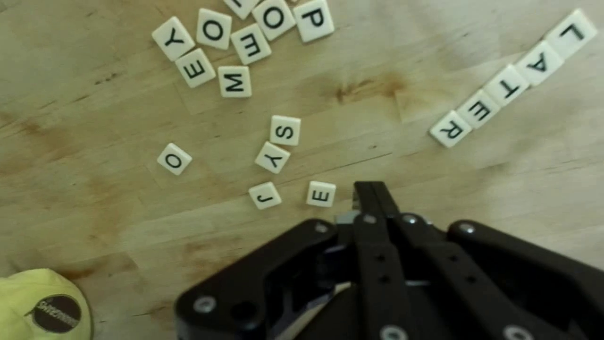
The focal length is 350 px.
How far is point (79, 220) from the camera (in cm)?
28.7
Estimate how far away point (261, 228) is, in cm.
27.4
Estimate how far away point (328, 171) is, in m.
0.243
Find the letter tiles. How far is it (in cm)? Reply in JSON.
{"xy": [286, 130], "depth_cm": 22.8}
